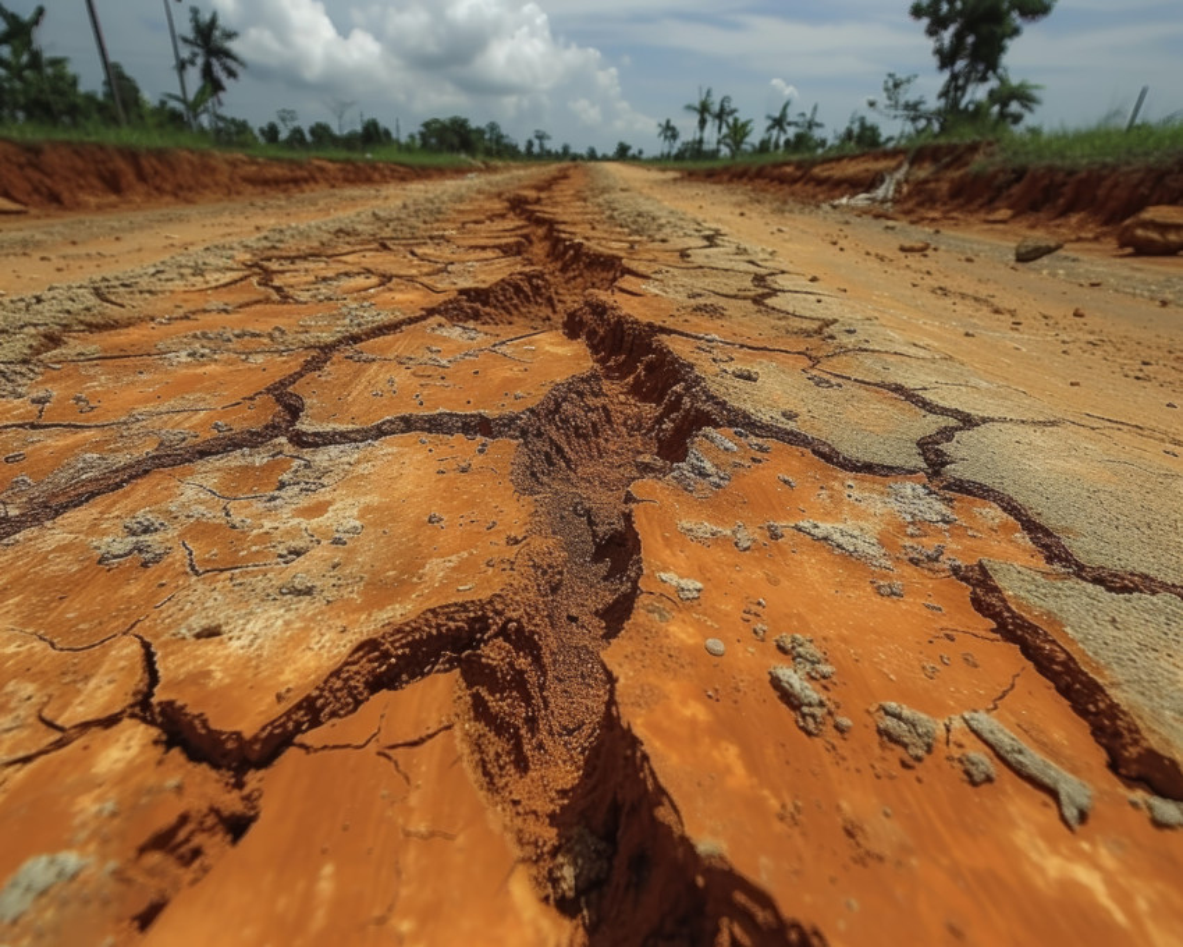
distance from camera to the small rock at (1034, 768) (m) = 0.634
